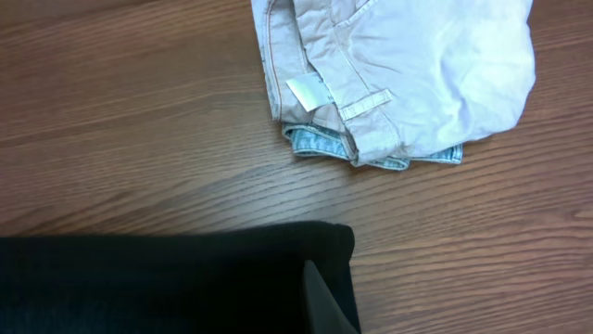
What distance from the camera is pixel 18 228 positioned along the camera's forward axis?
1.139 feet

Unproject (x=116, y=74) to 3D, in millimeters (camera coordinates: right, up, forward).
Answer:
(-230, 118, 386)

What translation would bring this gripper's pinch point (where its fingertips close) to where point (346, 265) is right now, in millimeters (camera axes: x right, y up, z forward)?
(59, -77, 239)

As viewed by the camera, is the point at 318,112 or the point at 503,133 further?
the point at 503,133

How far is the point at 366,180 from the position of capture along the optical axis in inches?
14.00

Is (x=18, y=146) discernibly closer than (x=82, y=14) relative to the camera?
Yes

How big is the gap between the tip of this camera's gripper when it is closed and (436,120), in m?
0.253

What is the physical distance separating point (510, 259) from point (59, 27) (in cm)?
63.5

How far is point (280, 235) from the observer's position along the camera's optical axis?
34.4 centimetres

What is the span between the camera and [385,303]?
1.076 feet

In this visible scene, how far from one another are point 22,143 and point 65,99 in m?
0.072

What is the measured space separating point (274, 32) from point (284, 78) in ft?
0.177

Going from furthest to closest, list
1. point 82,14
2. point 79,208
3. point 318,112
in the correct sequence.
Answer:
point 82,14 → point 79,208 → point 318,112

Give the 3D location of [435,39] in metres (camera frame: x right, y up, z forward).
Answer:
(0.147, 0.131, 0.310)

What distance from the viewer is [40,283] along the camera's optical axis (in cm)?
32.7

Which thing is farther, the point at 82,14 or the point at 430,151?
the point at 82,14

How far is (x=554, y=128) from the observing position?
1.202 ft

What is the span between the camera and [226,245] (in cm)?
34.1

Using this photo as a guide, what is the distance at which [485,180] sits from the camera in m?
0.354

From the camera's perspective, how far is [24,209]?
35.2 cm

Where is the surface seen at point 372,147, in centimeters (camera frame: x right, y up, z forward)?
(7.3, 1.6, 28.0)

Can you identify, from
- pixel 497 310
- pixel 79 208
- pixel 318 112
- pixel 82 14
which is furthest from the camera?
pixel 82 14

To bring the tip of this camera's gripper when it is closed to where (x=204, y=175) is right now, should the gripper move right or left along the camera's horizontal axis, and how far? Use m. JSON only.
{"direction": "left", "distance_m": 0.106}

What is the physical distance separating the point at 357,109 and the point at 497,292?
0.256m

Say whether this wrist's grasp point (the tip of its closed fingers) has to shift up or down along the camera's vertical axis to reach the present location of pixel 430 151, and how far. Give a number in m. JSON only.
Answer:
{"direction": "up", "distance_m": 0.049}

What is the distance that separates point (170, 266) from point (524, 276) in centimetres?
39.6

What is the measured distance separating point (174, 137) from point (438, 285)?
0.351 metres
